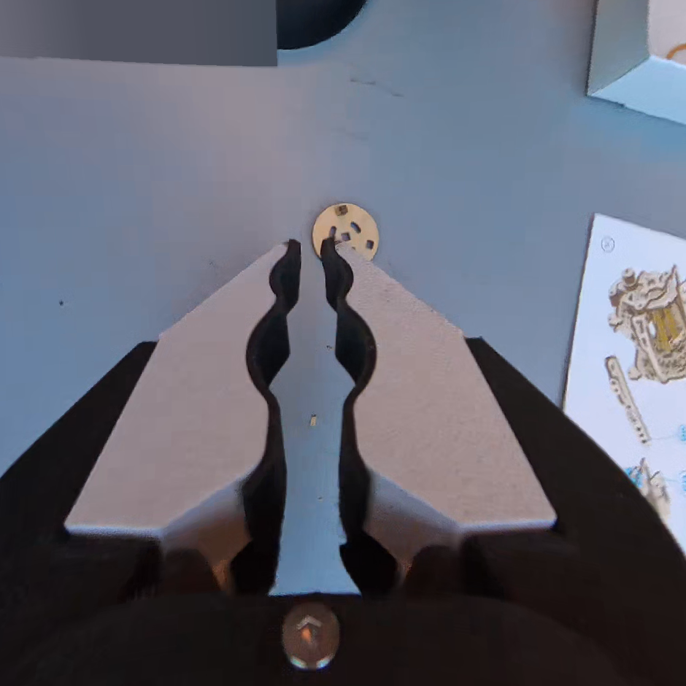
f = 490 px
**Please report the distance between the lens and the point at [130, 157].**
168 mm

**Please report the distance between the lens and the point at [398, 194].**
193 mm

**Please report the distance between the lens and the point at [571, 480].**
74 mm

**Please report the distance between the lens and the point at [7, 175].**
159 mm

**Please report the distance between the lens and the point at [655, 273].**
222 mm

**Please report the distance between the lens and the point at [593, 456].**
78 mm

